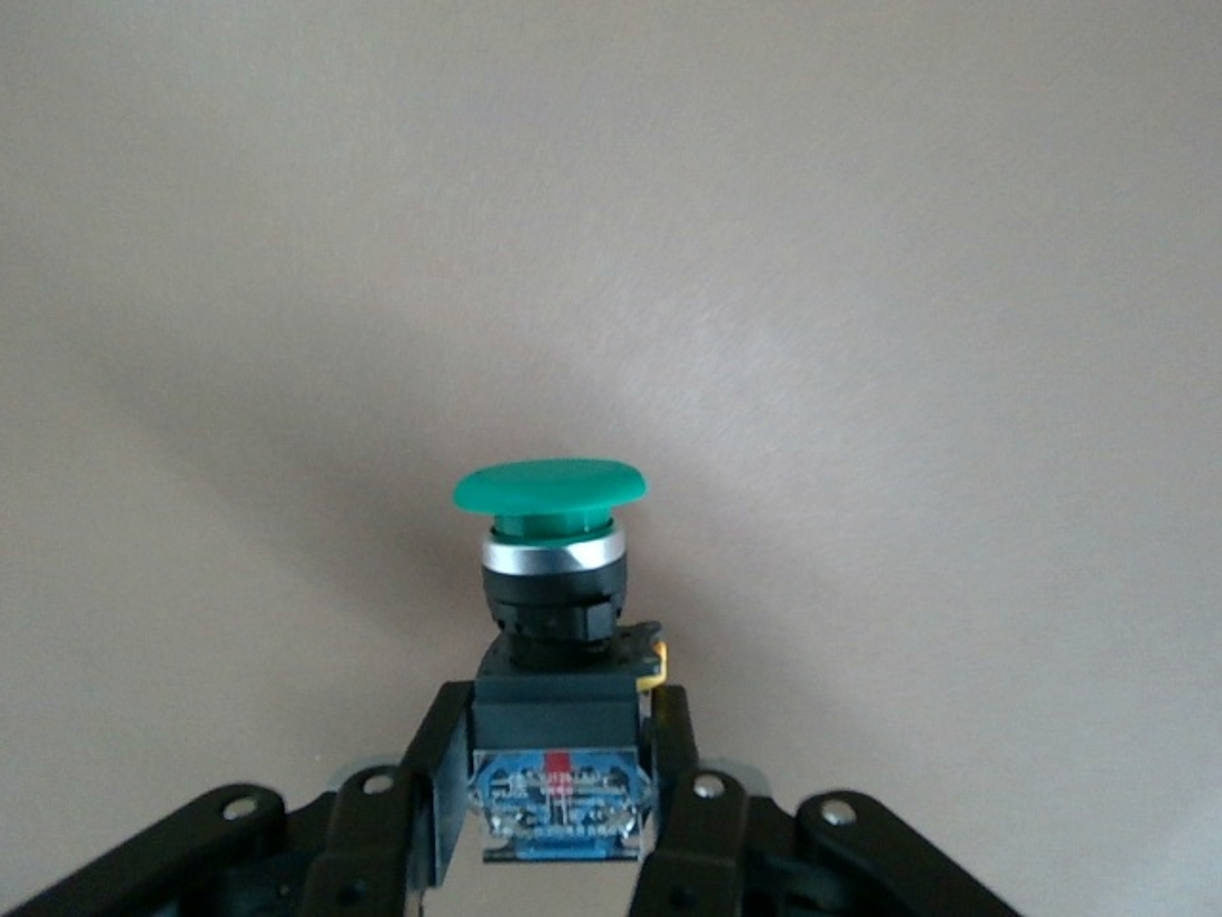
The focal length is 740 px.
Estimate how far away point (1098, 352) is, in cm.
20.8
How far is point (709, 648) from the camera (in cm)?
21.4
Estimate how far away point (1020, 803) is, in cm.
21.4
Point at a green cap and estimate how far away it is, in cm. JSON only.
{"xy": [550, 491], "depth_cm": 14.0}
